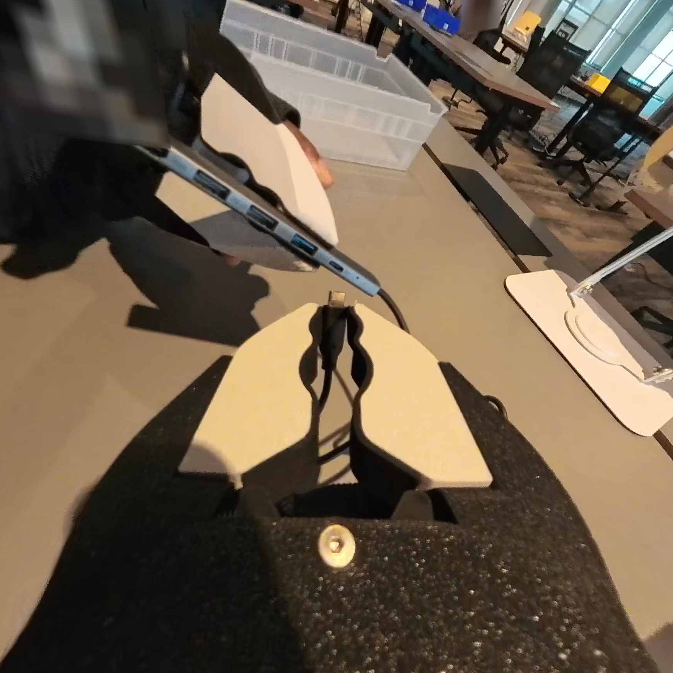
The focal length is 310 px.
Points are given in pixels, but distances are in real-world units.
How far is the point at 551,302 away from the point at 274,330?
17.35 inches

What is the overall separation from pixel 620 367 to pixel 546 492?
442 mm

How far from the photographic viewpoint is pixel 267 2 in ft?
4.57

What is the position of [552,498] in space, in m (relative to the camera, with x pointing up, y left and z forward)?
(-0.032, -0.043, 0.063)

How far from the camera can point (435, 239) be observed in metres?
0.42

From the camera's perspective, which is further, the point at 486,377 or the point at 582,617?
the point at 486,377

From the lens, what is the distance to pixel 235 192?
0.383 ft

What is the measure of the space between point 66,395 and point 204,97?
0.18 m

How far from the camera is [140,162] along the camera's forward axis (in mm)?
157

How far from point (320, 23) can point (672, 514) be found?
21.083ft

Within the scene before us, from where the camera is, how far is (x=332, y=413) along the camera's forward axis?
0.769 ft

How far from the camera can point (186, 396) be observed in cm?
8.1

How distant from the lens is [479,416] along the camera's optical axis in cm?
8.0

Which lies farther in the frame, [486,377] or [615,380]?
[615,380]

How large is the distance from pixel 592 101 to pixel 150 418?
510.7cm

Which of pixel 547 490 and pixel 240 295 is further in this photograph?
pixel 240 295

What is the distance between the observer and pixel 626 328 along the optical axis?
1.481ft

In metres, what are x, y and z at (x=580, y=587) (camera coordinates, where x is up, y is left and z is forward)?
(-0.040, -0.039, 0.051)

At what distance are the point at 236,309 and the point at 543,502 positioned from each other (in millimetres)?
237

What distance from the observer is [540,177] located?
3.48 meters

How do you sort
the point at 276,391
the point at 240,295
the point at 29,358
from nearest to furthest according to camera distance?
the point at 276,391 < the point at 29,358 < the point at 240,295

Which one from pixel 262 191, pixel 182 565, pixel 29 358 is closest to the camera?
pixel 182 565

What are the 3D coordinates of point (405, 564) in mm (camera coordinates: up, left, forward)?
(-35, -11, 50)
